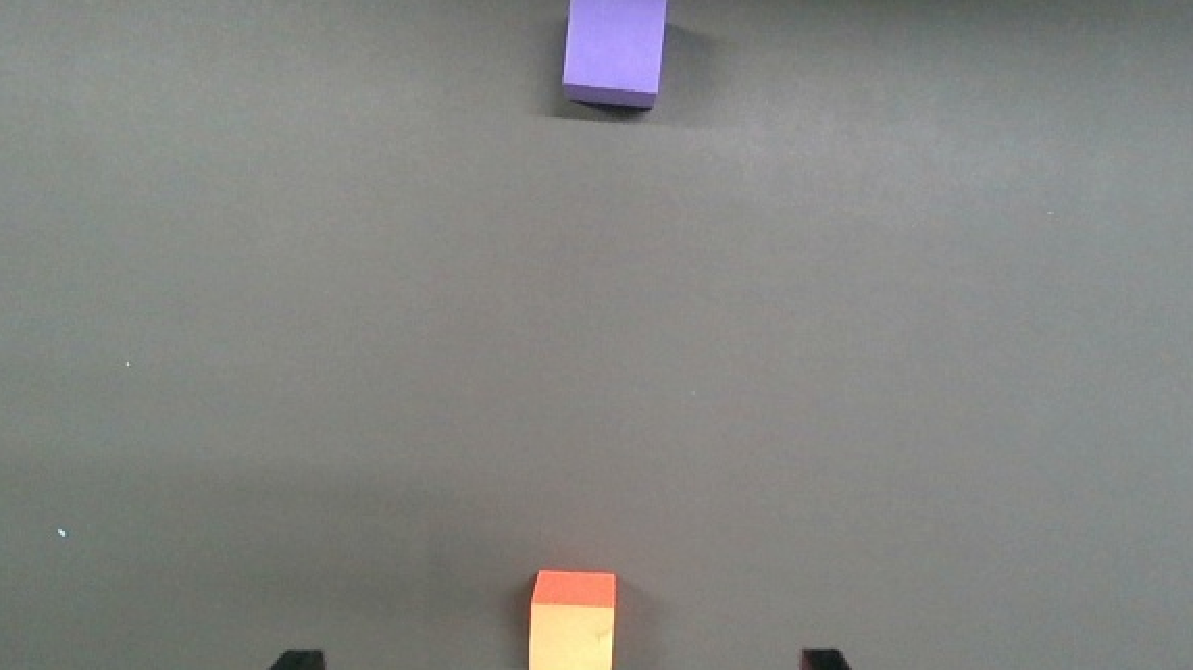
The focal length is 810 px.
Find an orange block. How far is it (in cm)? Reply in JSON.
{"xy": [573, 627], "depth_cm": 57.9}
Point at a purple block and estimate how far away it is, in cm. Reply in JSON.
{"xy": [617, 46], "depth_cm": 51.5}
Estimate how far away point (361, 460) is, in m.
0.623
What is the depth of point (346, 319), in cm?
60.3
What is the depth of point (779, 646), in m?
0.643
